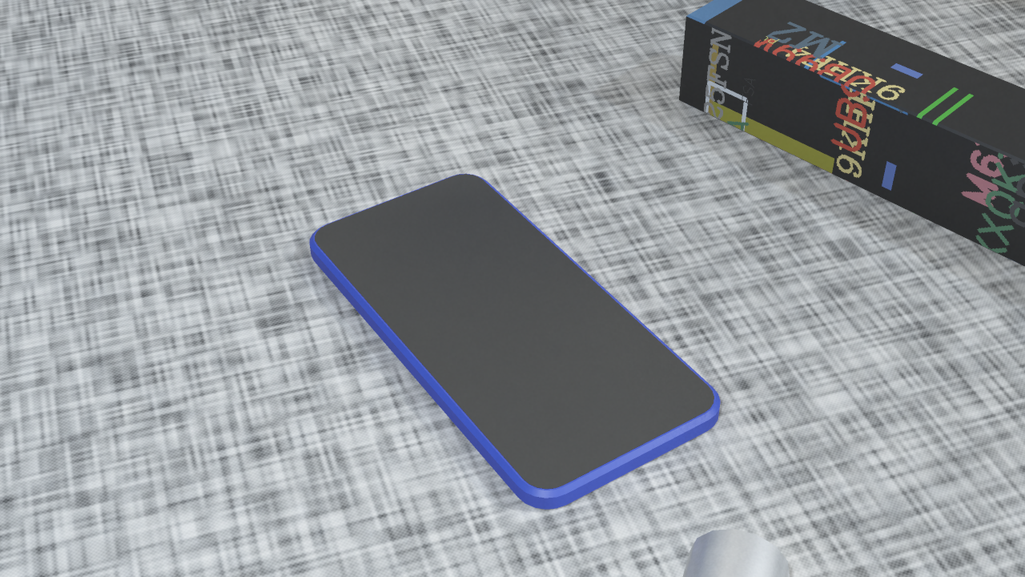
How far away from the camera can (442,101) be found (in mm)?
560

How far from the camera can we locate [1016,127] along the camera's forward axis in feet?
1.544

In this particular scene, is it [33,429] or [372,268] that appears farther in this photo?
[372,268]

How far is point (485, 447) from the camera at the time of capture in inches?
15.88

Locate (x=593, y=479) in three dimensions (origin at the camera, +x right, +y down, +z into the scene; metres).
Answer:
(0.024, 0.056, 0.394)

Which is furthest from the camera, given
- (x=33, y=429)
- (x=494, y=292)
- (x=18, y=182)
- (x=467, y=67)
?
(x=467, y=67)

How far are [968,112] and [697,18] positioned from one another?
4.39 inches

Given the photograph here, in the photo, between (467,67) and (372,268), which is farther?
(467,67)

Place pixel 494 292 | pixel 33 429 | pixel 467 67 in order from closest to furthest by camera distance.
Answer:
pixel 33 429 → pixel 494 292 → pixel 467 67

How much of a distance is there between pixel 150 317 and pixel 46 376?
0.130 ft

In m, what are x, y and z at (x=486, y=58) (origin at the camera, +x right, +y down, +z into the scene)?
(-0.011, -0.099, 0.585)

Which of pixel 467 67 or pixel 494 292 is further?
pixel 467 67

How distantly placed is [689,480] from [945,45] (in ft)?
0.934

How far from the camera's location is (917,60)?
1.655ft

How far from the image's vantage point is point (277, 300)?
18.32 inches

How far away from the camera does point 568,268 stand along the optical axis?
464mm

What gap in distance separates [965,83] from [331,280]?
240 millimetres

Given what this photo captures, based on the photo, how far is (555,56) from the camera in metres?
0.586

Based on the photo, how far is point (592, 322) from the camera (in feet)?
1.454

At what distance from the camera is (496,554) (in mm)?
382

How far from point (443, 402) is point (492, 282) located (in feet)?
0.185

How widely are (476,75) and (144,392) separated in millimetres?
215

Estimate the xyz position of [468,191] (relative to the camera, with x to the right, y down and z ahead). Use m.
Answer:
(-0.016, -0.036, 0.498)
